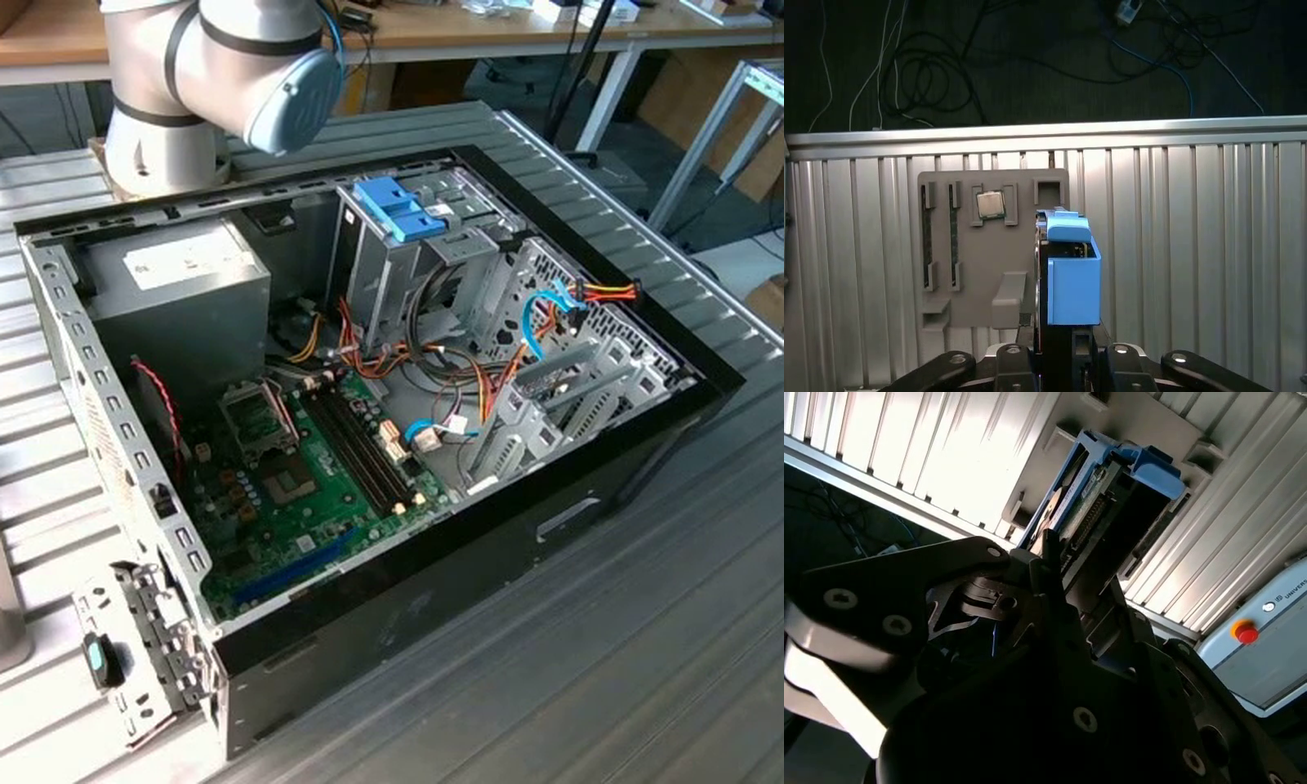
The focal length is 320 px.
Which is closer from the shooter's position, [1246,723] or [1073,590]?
[1246,723]

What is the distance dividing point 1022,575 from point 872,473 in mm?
404

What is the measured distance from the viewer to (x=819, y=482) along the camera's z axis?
1.24 metres

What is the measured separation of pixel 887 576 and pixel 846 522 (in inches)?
58.11

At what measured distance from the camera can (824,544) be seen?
135.8 centimetres

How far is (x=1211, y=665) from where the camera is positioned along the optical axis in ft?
1.74

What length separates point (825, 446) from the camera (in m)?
0.40

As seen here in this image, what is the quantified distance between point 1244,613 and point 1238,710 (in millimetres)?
458

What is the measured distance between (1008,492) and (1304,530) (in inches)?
16.65

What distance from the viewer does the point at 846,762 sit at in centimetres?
105.8

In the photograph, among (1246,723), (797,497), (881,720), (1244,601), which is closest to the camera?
(881,720)

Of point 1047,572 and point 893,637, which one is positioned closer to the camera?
point 893,637

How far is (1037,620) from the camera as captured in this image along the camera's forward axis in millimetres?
95

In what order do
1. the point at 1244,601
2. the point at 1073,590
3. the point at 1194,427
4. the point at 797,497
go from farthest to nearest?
the point at 797,497, the point at 1244,601, the point at 1194,427, the point at 1073,590

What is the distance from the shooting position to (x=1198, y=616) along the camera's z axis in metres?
0.53

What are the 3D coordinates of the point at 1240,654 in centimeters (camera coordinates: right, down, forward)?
(32.1, 11.2, 52.5)

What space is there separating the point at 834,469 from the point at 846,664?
18.05 inches

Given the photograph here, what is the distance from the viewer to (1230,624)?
0.50m

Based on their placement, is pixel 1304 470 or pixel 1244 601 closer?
pixel 1304 470

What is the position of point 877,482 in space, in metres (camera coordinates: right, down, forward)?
(-0.222, -0.138, 0.426)

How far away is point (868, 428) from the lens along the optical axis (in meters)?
0.40

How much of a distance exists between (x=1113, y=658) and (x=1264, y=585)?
499mm

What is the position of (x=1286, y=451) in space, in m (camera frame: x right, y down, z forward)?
(0.307, -0.172, 0.406)
